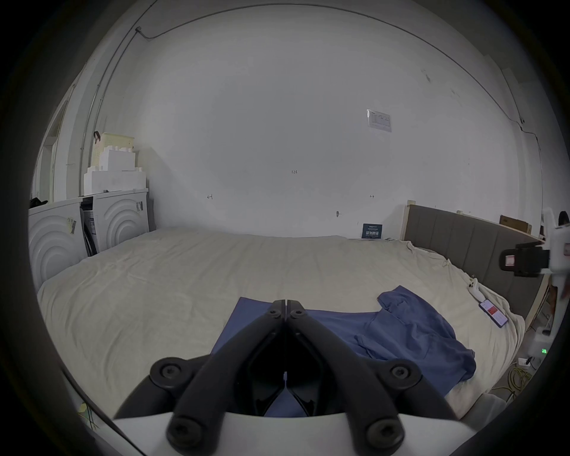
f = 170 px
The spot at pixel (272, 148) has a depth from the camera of 1120 mm.
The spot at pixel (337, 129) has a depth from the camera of 1071 mm.
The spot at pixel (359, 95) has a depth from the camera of 984 mm.
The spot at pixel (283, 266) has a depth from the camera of 700 mm.
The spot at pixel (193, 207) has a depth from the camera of 1233 mm.
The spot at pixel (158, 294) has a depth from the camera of 413 mm.
